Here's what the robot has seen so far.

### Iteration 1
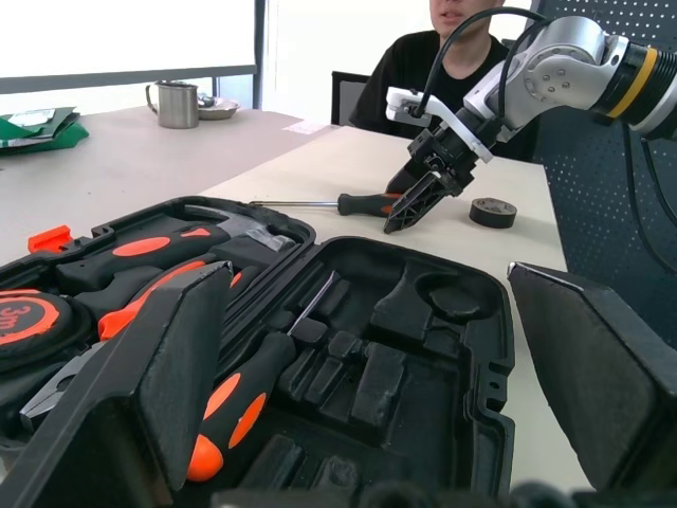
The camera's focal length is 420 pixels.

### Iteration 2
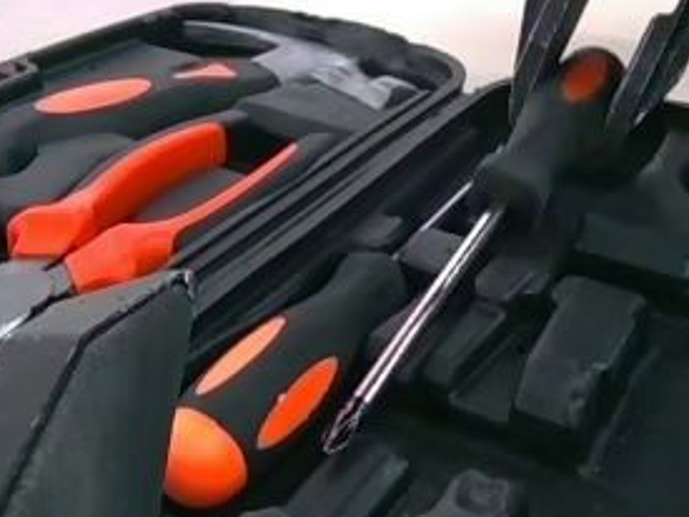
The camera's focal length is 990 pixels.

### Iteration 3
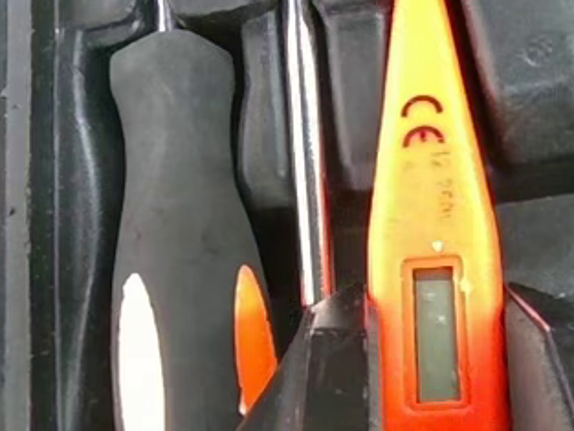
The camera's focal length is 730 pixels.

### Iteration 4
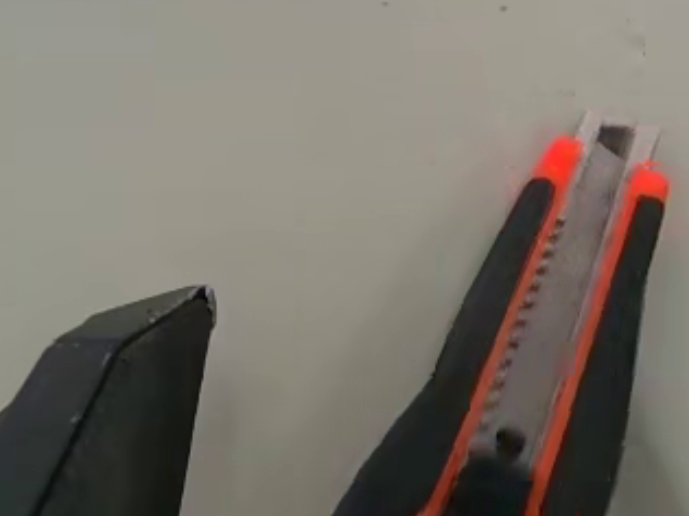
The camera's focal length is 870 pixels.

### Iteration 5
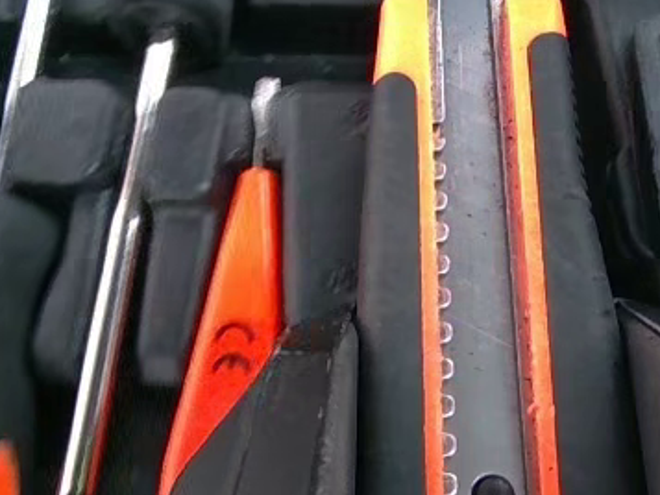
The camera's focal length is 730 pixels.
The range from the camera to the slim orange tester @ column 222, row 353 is 4.2 in.
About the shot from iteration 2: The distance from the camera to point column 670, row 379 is 9.1 in.
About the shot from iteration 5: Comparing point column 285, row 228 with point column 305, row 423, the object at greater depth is point column 285, row 228.
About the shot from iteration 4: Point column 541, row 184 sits 6.8 in from the camera.
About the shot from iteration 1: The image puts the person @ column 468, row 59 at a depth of 33.7 in.
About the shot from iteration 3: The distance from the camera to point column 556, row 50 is 3.7 in.
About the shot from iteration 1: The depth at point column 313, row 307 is 10.2 in.
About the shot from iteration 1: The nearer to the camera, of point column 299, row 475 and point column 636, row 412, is point column 636, row 412.
